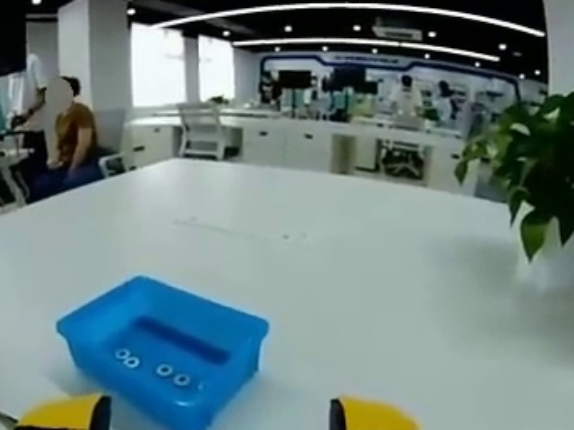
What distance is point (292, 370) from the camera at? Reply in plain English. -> That's 316 millimetres.
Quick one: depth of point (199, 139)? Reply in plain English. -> Roughly 3081 millimetres from the viewpoint.
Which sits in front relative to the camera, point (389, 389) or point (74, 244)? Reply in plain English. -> Point (389, 389) is closer to the camera.
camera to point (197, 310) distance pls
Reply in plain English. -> Approximately 331 millimetres.
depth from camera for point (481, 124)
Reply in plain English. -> Looks like 2823 millimetres.
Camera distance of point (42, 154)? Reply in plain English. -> I'd estimate 2069 millimetres.
